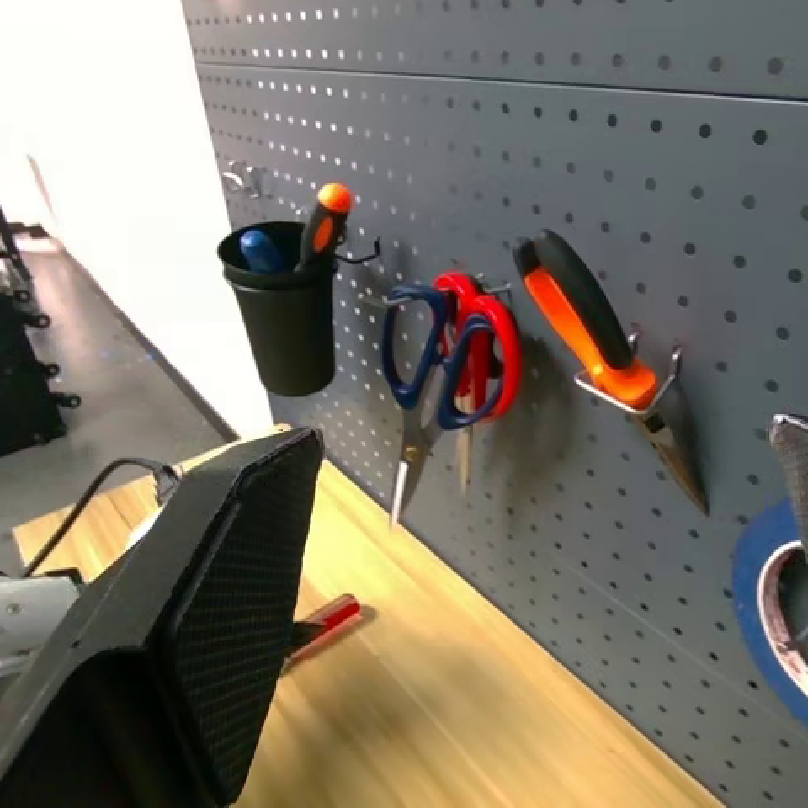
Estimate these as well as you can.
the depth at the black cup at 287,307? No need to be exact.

17 in or so.

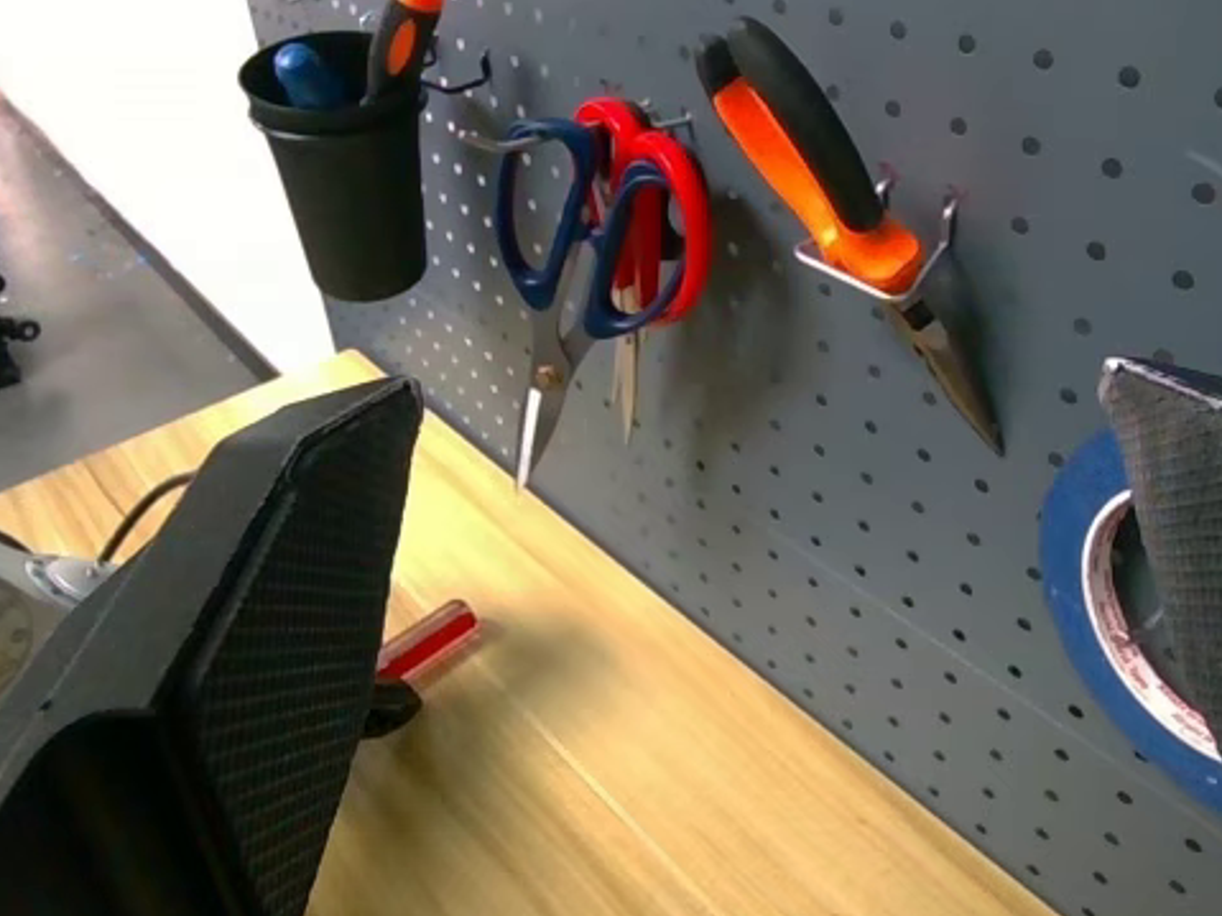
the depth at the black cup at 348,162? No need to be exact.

18 in or so.

